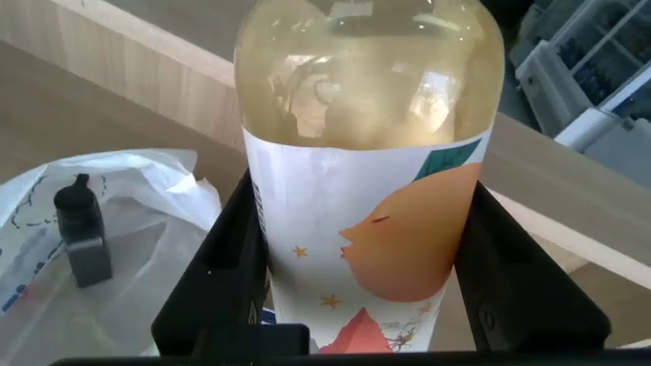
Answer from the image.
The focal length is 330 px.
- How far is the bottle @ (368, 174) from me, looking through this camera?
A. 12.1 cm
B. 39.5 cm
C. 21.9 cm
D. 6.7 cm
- D
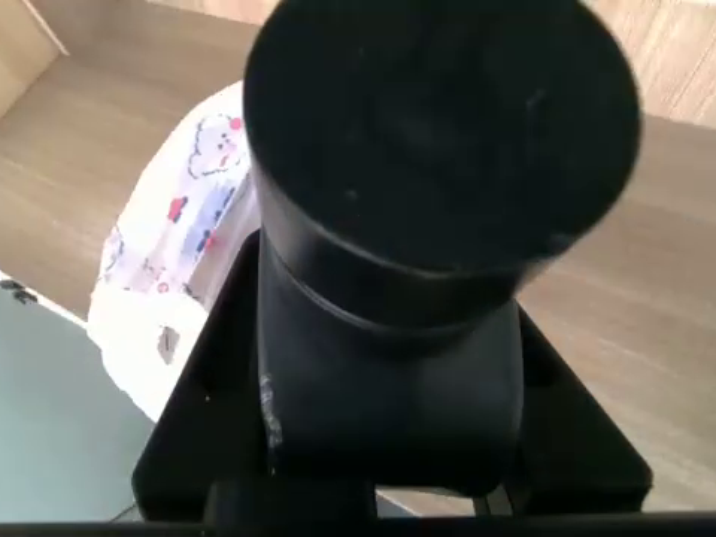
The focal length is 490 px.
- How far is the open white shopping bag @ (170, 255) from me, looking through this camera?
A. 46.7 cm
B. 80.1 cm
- A
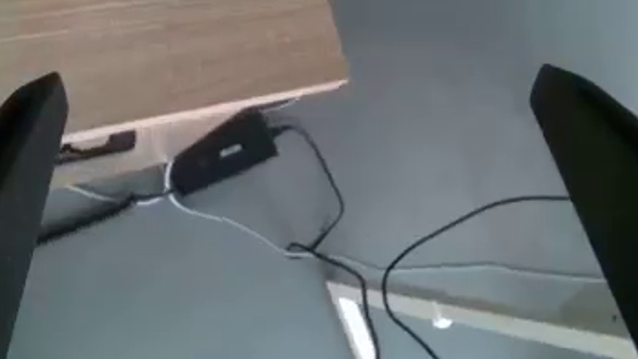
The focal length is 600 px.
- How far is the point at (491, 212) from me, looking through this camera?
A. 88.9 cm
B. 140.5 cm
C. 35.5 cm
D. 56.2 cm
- B
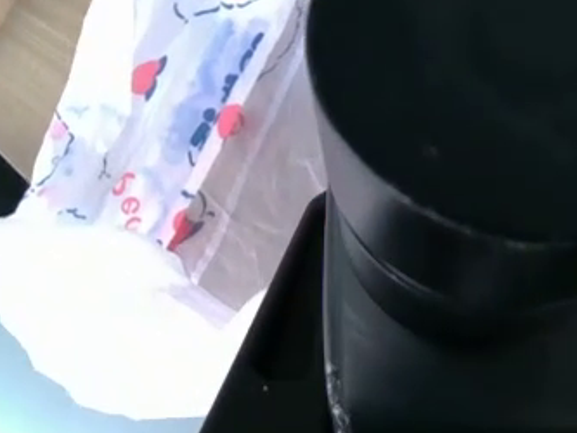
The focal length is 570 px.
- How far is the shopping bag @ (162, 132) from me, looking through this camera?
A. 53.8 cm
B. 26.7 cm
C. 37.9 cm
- C
